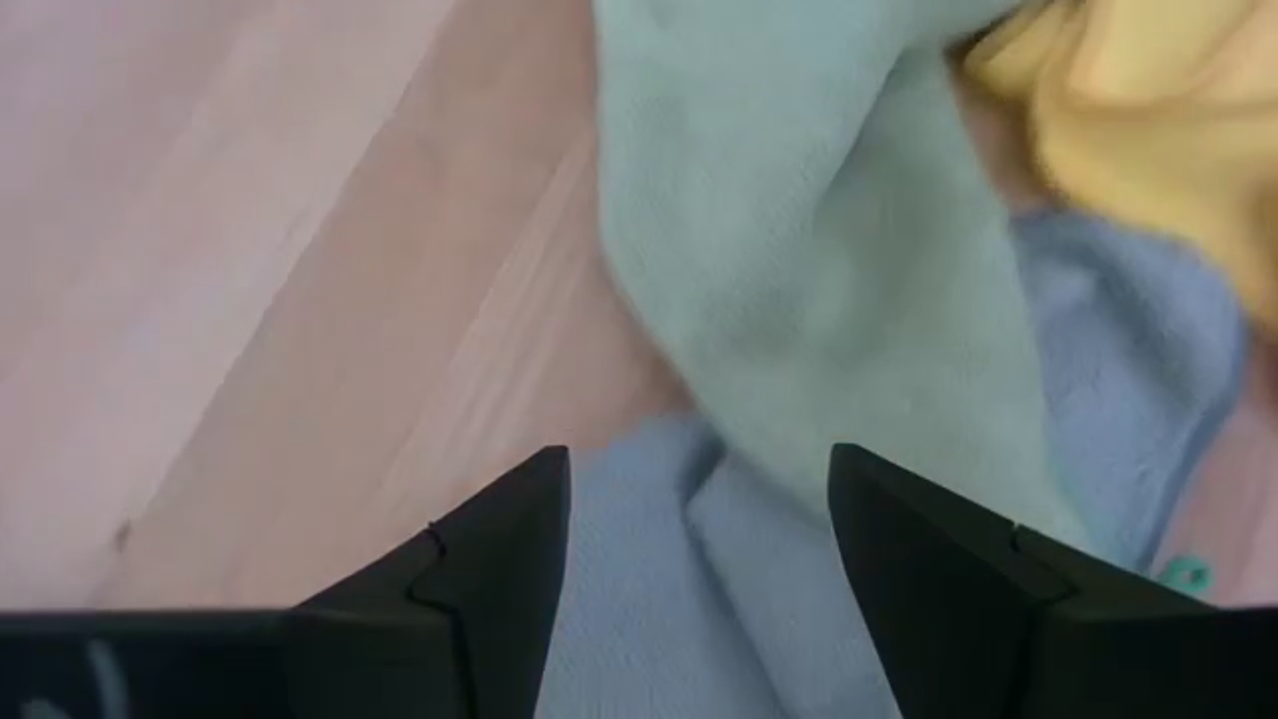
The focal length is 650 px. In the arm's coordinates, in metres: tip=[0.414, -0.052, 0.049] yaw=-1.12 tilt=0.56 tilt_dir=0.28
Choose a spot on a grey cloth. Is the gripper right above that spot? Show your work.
Grey cloth: at (707, 628)
Where the gripper would land: (672, 483)
Gap right in the image ~ 0.008 m
Gap up in the image ~ -0.030 m
Image right, in the arm's axes = (cos(yaw), sin(yaw)) = (cos(-1.12), sin(-1.12)) = (0.436, -0.900)
Image up, in the arm's axes = (-sin(yaw), cos(yaw)) = (0.900, 0.436)
Move = gap right * image right + gap up * image up = 0.008 * (0.436, -0.900) + (-0.030) * (0.900, 0.436) = (-0.024, -0.020) m
Goal = tip + move = (0.414, -0.052) + (-0.024, -0.020) = (0.390, -0.072) m
Length of the move = sqrt((-0.024)**2 + (-0.020)**2) = 0.031 m
Lined up (within 0.02 m)? 0.031 >= 0.02, so no
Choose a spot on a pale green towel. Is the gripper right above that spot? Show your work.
Pale green towel: at (805, 216)
Where the gripper would land: (672, 483)
Gap right in the image ~ 0.030 m
Gap up in the image ~ 0.059 m
Image right, in the arm's axes = (cos(yaw), sin(yaw)) = (cos(-1.12), sin(-1.12)) = (0.436, -0.900)
Image up, in the arm's axes = (-sin(yaw), cos(yaw)) = (0.900, 0.436)
Move = gap right * image right + gap up * image up = 0.030 * (0.436, -0.900) + 0.059 * (0.900, 0.436) = (0.066, -0.001) m
Goal = tip + move = (0.414, -0.052) + (0.066, -0.001) = (0.480, -0.053) m
Length of the move = sqrt(0.066**2 + (-0.001)**2) = 0.066 m
Lined up (within 0.02 m)? 0.066 >= 0.02, so no
